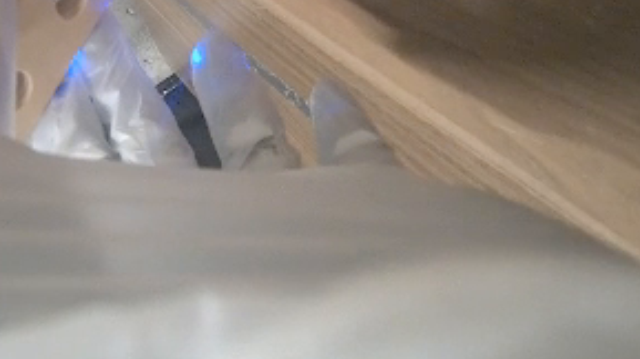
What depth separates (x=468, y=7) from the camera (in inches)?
7.10

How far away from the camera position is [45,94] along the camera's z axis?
131mm

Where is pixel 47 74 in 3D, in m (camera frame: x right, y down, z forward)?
(-0.079, -0.029, 0.129)

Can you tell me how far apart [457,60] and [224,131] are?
0.322 feet

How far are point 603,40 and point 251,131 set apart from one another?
91mm

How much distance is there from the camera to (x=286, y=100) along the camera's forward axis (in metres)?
0.396

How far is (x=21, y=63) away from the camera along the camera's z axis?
0.119 meters

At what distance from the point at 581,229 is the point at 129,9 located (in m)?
0.745

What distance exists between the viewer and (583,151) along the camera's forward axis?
18.2cm

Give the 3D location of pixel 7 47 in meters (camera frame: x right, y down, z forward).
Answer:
(-0.062, -0.025, 0.086)

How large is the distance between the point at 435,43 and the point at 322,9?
0.075 meters

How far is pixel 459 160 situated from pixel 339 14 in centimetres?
8.2

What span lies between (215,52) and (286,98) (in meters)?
0.227

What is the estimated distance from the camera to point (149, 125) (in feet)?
0.505

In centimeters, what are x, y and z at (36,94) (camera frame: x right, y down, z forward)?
(-8.3, -2.3, 12.8)

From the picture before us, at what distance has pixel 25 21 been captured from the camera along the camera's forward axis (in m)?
0.114

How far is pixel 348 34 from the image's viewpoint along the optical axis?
0.253m

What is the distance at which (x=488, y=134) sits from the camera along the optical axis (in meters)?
0.215
